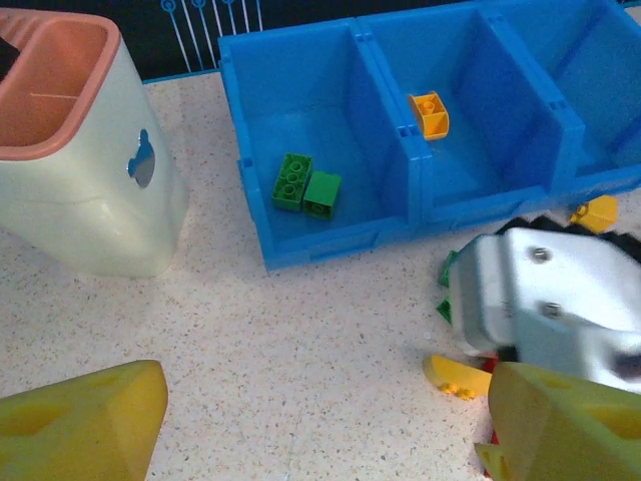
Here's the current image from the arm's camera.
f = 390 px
estimated depth of the spot at pixel (597, 334): 0.12 m
the spot at pixel (158, 375) camera distance: 0.09 m
dist the spot at pixel (65, 22) to the spot at pixel (243, 433): 0.35 m
